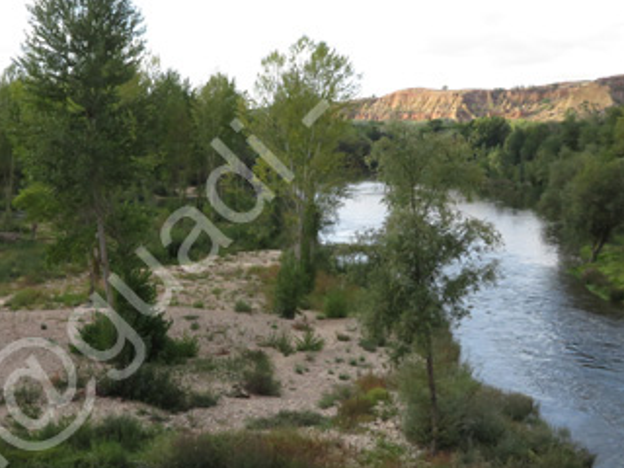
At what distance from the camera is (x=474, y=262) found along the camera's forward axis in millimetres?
17050

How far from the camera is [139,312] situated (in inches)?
878

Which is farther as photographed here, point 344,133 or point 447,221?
point 344,133

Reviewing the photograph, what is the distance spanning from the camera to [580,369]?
2770 cm

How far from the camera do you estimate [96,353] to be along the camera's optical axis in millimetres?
22076

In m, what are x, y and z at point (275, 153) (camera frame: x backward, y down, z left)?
(-40.38, -4.56, 2.16)

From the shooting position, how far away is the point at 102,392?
20.4 m

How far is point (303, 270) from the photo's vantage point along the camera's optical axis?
35732 millimetres

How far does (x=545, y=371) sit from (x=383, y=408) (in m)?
8.99

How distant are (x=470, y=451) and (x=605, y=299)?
28861mm

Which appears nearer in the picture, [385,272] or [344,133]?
[385,272]

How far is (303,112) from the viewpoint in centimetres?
3930

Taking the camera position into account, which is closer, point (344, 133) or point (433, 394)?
point (433, 394)

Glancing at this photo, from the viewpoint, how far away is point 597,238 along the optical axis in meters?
56.6

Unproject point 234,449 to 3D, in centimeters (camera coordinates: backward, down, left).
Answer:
(-1689, 510, 187)

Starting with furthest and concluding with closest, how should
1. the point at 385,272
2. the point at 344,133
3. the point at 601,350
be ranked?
the point at 344,133 > the point at 601,350 > the point at 385,272

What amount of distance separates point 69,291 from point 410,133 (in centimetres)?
2197

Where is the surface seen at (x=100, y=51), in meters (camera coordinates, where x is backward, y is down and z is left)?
(-21.08, -5.53, 6.45)

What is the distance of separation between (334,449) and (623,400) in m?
11.4

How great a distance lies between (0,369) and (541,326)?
24.3m

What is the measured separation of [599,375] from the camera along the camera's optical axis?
27.1 meters

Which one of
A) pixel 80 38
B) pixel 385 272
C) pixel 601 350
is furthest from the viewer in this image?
pixel 601 350

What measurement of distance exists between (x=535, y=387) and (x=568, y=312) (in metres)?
14.4
